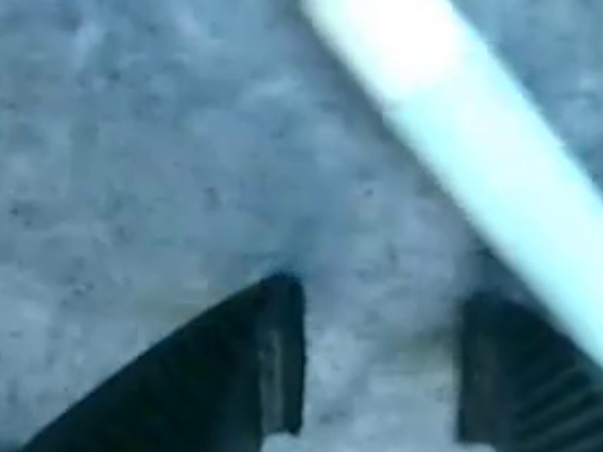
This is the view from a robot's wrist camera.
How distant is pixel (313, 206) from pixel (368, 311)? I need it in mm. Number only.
17
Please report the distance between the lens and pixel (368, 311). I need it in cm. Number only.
12.3
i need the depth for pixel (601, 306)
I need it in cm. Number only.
10.7
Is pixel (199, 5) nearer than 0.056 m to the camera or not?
No
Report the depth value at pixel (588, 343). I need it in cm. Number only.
10.8
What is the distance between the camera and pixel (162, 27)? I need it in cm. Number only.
10.2
